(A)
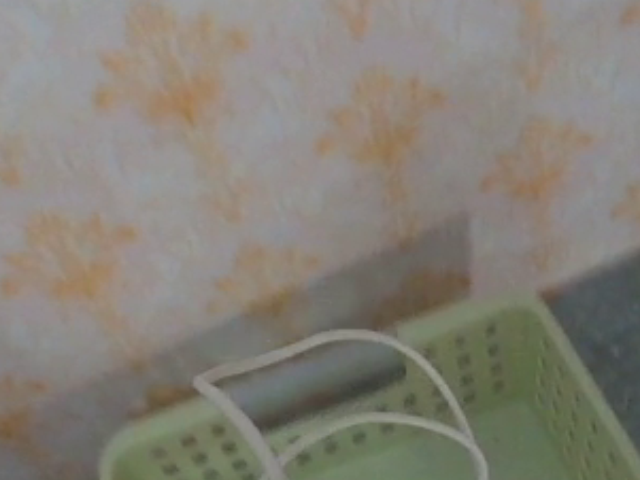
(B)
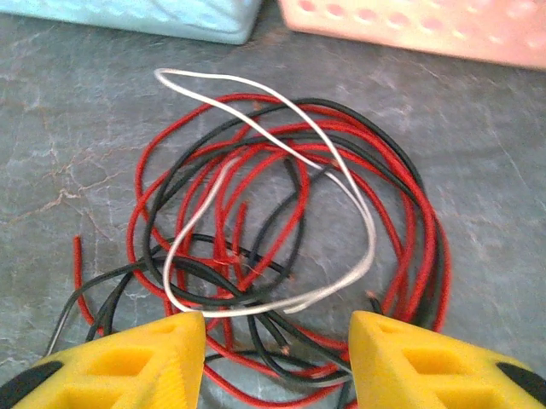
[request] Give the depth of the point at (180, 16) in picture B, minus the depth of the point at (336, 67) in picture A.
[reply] -0.152 meters
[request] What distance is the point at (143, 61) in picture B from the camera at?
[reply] 0.201 meters
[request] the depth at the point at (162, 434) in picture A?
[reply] 0.365 meters
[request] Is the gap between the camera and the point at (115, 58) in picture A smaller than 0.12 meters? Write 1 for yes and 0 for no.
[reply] 0
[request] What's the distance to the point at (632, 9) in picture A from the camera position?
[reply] 0.361 meters
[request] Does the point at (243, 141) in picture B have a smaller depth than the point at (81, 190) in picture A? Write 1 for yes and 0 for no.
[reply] 1
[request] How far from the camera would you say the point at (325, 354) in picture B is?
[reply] 0.133 meters
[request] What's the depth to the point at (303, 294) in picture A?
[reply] 0.407 meters
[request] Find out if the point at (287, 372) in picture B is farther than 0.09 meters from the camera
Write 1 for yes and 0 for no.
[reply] 1
